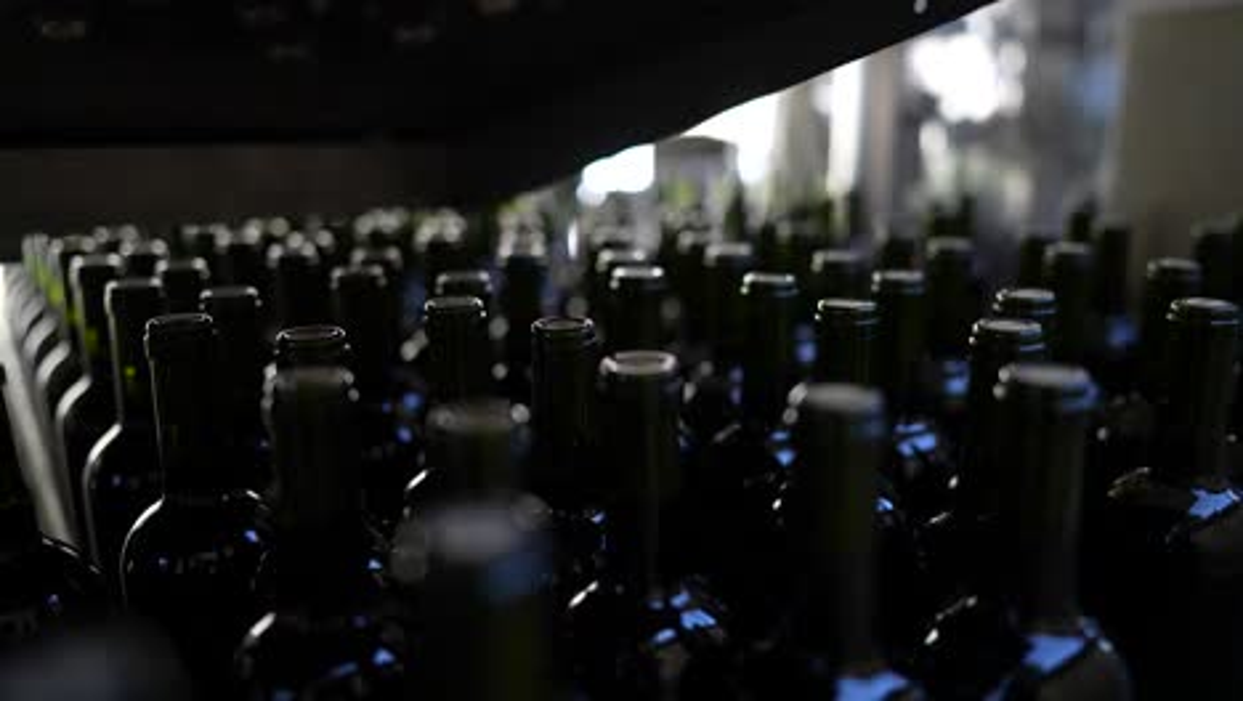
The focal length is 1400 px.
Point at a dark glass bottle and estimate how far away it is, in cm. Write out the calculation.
Location: (750, 458)
Edge pixels: (739, 630), (774, 274)
Span in the image = √((774 − 739)² + (630 − 274)²) = 358 px
Physical span ≈ 16.9 cm
Distance from the camera = focal length × physical span / span in the image = 1400 × 16.9 / 358 = 66.1 cm
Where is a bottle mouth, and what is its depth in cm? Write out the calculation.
Location: (1047, 386)
Edge pixels: (1002, 381), (1095, 394)
Span in the image = √((1095 − 1002)² + (394 − 381)²) = 94 px
Physical span ≈ 3.0 cm
Distance from the camera = focal length × physical span / span in the image = 1400 × 3.0 / 94 = 44.7 cm
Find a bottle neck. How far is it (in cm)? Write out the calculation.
Location: (837, 540)
Edge pixels: (835, 426), (840, 667)
Span in the image = √((840 − 835)² + (667 − 426)²) = 241 px
Physical span ≈ 7.5 cm
Distance from the camera = focal length × physical span / span in the image = 1400 × 7.5 / 241 = 43.6 cm
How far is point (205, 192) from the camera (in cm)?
81.1
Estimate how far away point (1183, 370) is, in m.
0.57
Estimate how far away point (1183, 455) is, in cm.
59.2
